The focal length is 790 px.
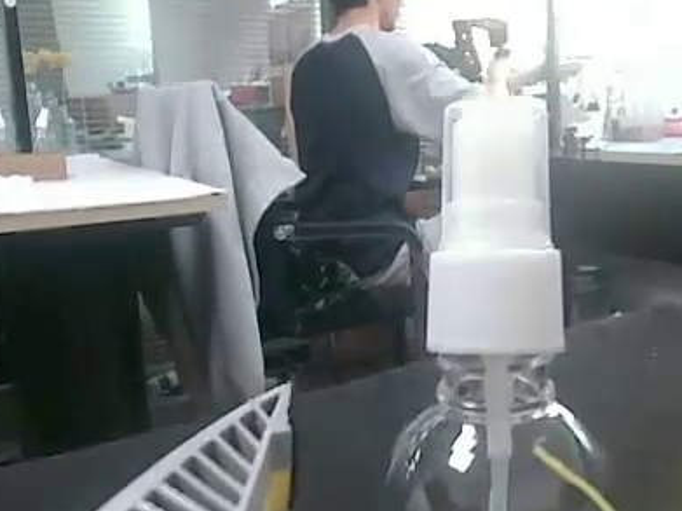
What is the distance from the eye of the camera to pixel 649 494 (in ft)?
0.977

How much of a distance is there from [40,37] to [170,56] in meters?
0.365

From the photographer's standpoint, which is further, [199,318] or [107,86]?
[107,86]

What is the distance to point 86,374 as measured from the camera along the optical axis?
1518mm

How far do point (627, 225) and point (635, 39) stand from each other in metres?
0.693

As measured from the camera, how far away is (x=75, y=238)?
4.421 ft

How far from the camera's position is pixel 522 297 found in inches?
4.92

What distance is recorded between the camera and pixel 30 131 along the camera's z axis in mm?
2224

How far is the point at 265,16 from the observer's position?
2593mm

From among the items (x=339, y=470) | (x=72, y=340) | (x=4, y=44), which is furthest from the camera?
(x=4, y=44)

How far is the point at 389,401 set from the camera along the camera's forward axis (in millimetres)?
396

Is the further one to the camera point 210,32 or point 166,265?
point 210,32

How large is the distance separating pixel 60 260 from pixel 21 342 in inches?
7.29

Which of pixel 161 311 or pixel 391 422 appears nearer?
pixel 391 422

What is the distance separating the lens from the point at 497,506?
0.398 feet

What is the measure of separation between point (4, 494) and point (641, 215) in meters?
1.911

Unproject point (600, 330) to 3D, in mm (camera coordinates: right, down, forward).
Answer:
(162, 47, 487)

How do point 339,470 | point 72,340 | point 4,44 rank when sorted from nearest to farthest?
point 339,470 → point 72,340 → point 4,44

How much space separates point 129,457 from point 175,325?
4.618 feet

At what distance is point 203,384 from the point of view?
173.9 cm

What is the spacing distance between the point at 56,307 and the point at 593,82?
170.3cm

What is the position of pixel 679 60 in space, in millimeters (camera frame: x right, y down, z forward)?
(973, -562, 2237)

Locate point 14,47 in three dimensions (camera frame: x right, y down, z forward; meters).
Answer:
(-0.893, -0.570, 2.241)
